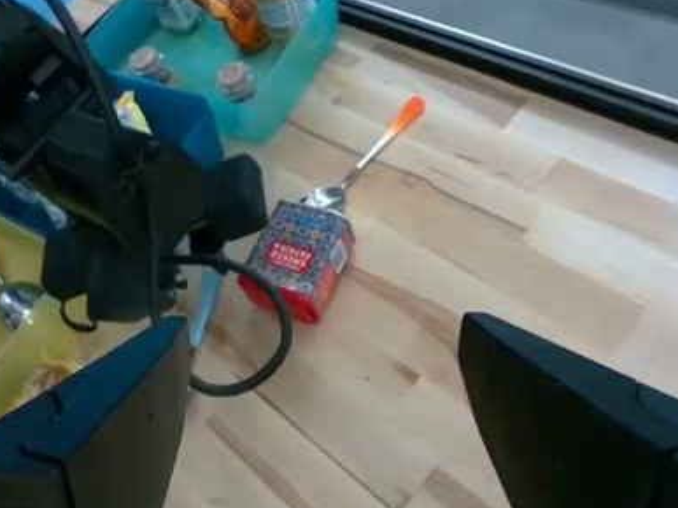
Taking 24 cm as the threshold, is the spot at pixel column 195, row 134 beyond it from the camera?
yes
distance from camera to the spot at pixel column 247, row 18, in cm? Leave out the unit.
60
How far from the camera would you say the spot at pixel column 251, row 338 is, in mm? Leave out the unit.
468
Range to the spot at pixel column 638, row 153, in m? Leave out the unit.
0.48
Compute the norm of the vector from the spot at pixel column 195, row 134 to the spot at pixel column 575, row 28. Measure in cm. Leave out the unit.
150
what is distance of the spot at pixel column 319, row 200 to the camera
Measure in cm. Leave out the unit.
50
